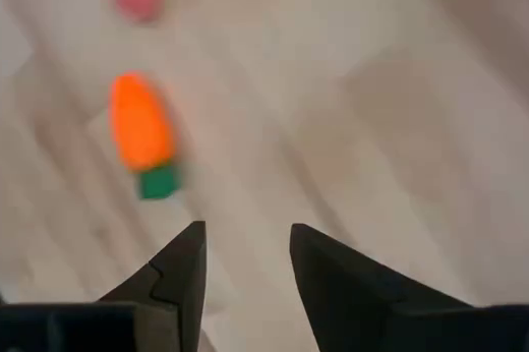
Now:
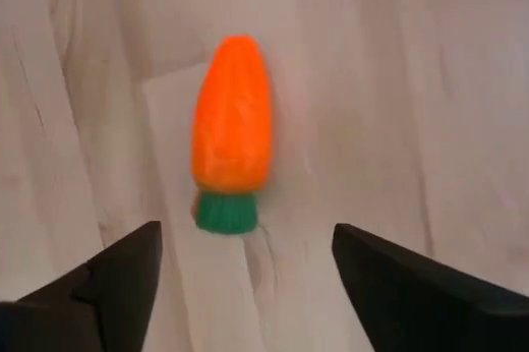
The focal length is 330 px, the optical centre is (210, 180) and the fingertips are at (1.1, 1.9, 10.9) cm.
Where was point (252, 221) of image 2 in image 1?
[177, 183]
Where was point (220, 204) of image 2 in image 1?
[152, 179]
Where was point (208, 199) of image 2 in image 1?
[143, 179]
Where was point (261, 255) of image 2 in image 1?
[199, 207]
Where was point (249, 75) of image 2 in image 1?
[136, 96]
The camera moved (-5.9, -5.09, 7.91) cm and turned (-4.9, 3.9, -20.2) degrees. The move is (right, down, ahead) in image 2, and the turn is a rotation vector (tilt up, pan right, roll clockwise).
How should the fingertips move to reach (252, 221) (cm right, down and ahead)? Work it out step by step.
In image 1: (177, 183)
Lens distortion: small
Corrected for the turn = (177, 183) rotated by (4.9, -3.9, 20.2) degrees = (160, 139)
Disparity in x = 160 − 252 = -92 px
Pixels from centre = 160 − 210 = -50 px
Depth = (focal length × move right − pixels from centre × move ahead) / disparity = (330 × (-5.9) − (-50) × 7.91) / (-92) = (-1947 − (-395.5)) / (-92) = -1551.5 / (-92) = 16.9 cm
Right of the camera = (x − centre x) × depth / focal length = (252 − 210) × 16.9 / 330 = 2.2 cm
Down from the camera = (y − centre y) × depth / focal length = (221 − 180) × 16.9 / 330 = 2.1 cm
From the fingertips = (right, down, depth) − fingertips = (2.2, 2.1, 16.9) − (1.1, 1.9, 10.9) = (1.1, 0.2, 6.0) cm
Between the fingers? no
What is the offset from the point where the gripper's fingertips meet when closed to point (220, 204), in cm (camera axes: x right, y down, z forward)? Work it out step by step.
In image 1: (152, 179)
Lens distortion: small
Corrected for the turn = (152, 179) rotated by (4.9, -3.9, 20.2) degrees = (138, 127)
Disparity in x = 138 − 220 = -82 px
Pixels from centre = 138 − 210 = -72 px
Depth = (focal length × move right − pixels from centre × move ahead) / disparity = (330 × (-5.9) − (-72) × 7.91) / (-82) = (-1947 − (-569.52)) / (-82) = -1377.48 / (-82) = 16.8 cm
Right of the camera = (x − centre x) × depth / focal length = (220 − 210) × 16.8 / 330 = 0.5 cm
Down from the camera = (y − centre y) × depth / focal length = (204 − 180) × 16.8 / 330 = 1.2 cm
From the fingertips = (right, down, depth) − fingertips = (0.5, 1.2, 16.8) − (1.1, 1.9, 10.9) = (-0.6, -0.7, 5.9) cm
Between the fingers? no
